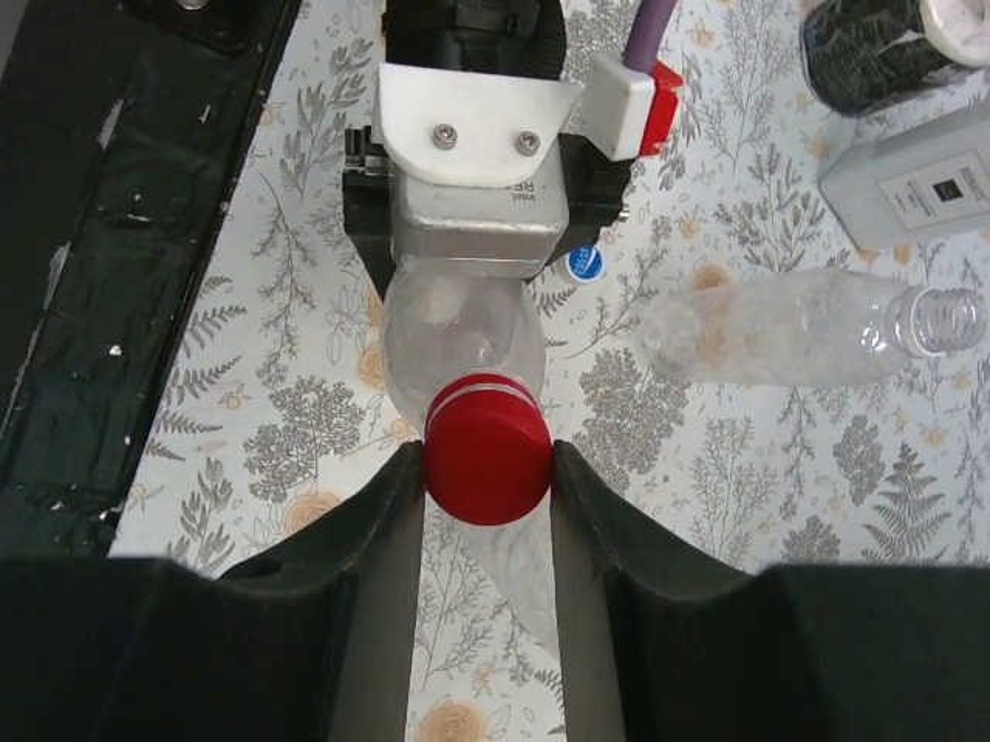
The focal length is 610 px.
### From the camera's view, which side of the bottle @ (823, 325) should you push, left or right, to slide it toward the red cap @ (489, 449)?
right

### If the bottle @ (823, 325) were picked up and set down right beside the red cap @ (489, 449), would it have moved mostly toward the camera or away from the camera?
toward the camera

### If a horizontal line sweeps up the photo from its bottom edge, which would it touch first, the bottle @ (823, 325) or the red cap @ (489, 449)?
the red cap

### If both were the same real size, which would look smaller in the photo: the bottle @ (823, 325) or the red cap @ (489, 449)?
the bottle

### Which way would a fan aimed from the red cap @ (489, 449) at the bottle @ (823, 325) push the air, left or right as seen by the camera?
right

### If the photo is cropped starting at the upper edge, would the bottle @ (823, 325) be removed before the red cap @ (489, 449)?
yes

